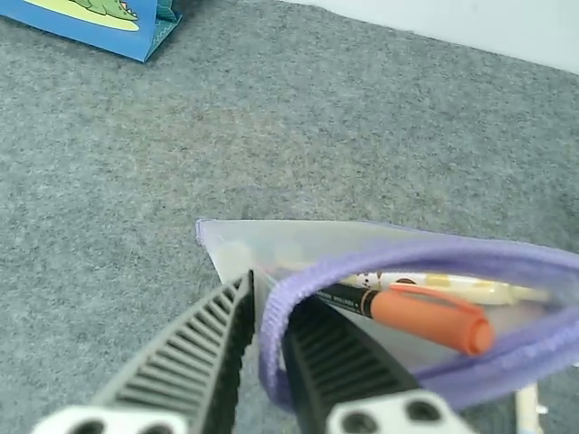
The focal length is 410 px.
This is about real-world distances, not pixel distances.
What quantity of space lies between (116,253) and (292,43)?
0.27m

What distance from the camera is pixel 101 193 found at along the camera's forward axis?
31.8 centimetres

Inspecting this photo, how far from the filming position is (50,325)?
26.8 cm

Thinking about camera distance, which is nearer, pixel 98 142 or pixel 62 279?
pixel 62 279

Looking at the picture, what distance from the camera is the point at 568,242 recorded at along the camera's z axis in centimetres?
33.6

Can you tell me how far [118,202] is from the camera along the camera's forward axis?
0.32 metres

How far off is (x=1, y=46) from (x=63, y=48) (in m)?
0.06

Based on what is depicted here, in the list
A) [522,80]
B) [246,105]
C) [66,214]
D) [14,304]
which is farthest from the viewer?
[522,80]

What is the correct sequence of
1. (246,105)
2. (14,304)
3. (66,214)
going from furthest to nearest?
1. (246,105)
2. (66,214)
3. (14,304)

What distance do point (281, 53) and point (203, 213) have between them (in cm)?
19.9

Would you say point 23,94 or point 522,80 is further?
point 522,80

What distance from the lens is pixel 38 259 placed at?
288 mm

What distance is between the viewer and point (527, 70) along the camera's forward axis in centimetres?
43.6

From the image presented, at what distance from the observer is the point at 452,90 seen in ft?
1.35

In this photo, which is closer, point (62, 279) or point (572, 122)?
point (62, 279)

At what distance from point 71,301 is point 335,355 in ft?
0.79

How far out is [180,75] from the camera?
15.20 inches

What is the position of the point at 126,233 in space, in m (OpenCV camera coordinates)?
(-0.119, 0.012, 0.303)

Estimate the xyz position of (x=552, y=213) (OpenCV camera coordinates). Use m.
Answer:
(0.225, -0.003, 0.349)

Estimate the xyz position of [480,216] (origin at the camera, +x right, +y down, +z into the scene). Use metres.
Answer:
(0.161, -0.001, 0.341)

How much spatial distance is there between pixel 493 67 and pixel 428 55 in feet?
0.23

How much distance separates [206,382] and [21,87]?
384 millimetres

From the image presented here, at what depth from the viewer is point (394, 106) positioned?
39.4 centimetres
